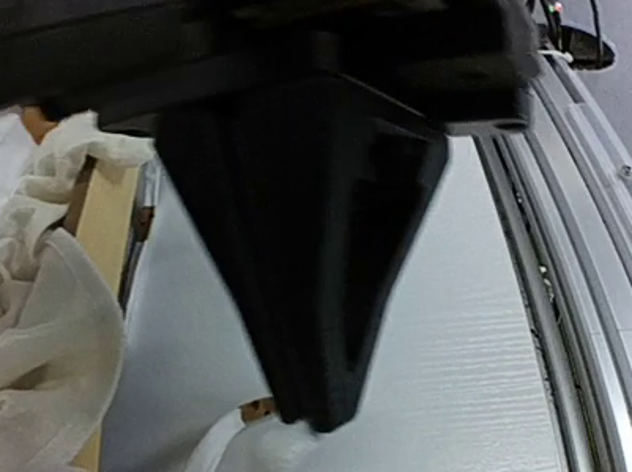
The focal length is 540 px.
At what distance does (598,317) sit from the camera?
0.28 metres

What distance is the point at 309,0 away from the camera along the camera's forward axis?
0.299 feet

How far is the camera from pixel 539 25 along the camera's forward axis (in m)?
0.48

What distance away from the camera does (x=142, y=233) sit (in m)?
0.37

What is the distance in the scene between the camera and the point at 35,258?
21.6 cm

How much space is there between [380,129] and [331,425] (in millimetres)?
68

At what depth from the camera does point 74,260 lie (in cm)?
20.9

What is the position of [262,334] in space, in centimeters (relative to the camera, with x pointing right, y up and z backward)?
(-1.2, -2.2, -11.7)

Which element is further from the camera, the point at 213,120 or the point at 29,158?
the point at 29,158

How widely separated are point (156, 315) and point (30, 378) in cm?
14.6

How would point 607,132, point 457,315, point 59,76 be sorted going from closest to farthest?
point 59,76 → point 457,315 → point 607,132

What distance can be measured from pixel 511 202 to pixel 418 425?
0.568 ft

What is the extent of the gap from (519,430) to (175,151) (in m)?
0.23

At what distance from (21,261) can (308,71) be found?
0.606ft

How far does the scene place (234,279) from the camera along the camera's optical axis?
11.5 centimetres

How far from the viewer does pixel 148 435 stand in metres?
0.27

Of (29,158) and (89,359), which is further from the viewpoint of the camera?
(29,158)

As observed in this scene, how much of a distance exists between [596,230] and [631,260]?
0.100 feet

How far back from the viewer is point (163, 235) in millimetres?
370

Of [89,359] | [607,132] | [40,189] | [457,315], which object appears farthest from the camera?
[607,132]

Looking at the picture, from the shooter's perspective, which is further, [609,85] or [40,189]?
[609,85]

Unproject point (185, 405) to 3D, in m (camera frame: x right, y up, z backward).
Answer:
(-0.073, -0.094, -0.282)

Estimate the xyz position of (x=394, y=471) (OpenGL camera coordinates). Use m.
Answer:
(0.040, -0.116, -0.246)
